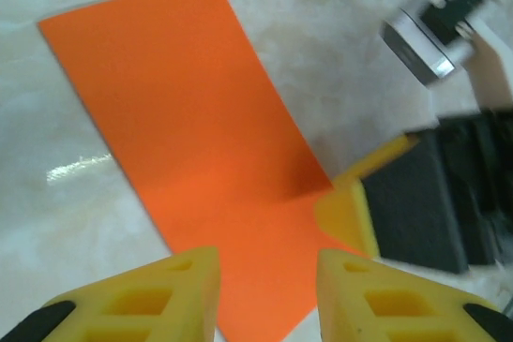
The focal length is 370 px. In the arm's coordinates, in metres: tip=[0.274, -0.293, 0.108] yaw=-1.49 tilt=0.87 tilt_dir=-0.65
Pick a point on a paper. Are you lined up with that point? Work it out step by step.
Paper: at (188, 119)
Where the gripper would land if lowered vertically: (139, 229)
Offset right in the picture ≈ 0.021 m
Offset up in the picture ≈ 0.053 m
Picture right, in the arm's axes = (cos(yaw), sin(yaw)) = (cos(-1.49), sin(-1.49)) = (0.081, -0.997)
Picture up, in the arm's axes = (-sin(yaw), cos(yaw)) = (0.997, 0.081)
Move = offset right * picture right + offset up * picture up = 0.021 * (0.081, -0.997) + 0.053 * (0.997, 0.081) = (0.055, -0.017) m
Goal = tip + move = (0.274, -0.293) + (0.055, -0.017) = (0.329, -0.310) m
Distance to move = sqrt(0.055^2 + (-0.017)^2) = 0.058 m
Lined up (within 0.02 m)? 0.058 >= 0.02, so no
